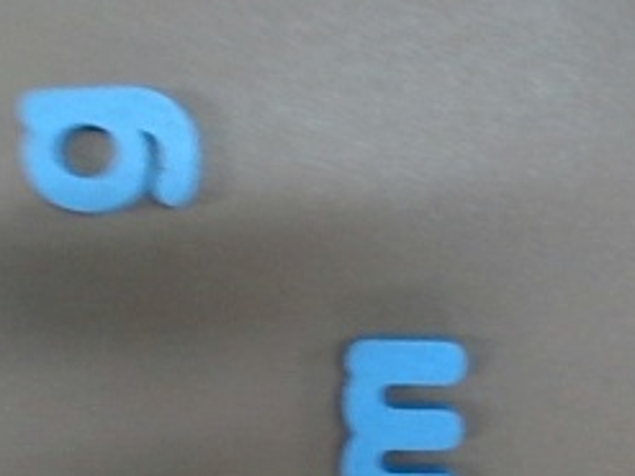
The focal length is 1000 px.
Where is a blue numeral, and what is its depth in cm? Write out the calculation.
Position in the image: (386, 428)
Edges: (347, 424), (462, 428)
Apparent size = sqrt((462 - 347)^2 + (428 - 424)^2) = 115 px
Physical size ≈ 2.5 cm
Depth = focal length * physical size / apparent size = 1000 * 2.5 / 115 = 21.7 cm
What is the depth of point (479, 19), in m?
0.205
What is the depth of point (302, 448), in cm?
21.9
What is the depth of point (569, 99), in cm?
20.9
